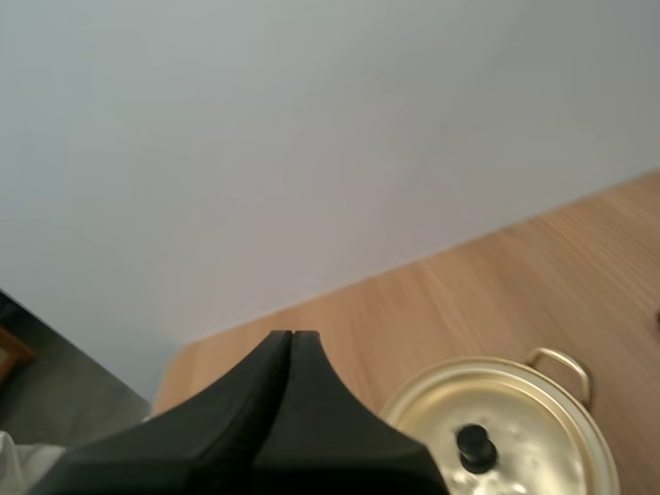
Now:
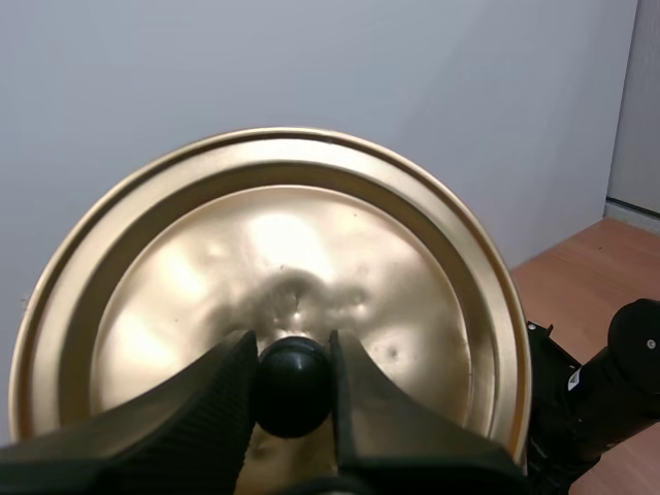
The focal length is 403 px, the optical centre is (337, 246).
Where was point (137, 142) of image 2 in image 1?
out of view
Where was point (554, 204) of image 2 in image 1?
out of view
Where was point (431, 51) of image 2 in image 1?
out of view
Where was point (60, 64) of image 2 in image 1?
out of view
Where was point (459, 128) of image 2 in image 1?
out of view
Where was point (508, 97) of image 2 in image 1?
out of view
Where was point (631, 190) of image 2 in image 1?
out of view
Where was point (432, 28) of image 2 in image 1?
out of view
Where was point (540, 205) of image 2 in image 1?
out of view
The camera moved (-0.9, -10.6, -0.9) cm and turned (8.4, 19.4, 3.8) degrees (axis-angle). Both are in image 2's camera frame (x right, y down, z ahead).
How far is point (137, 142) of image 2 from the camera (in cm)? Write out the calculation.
Same point in image 1: out of view, so can't triangulate
Depth ≈ 35.8 cm
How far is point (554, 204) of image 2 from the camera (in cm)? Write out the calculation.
Same point in image 1: out of view, so can't triangulate
Depth ≈ 68.0 cm
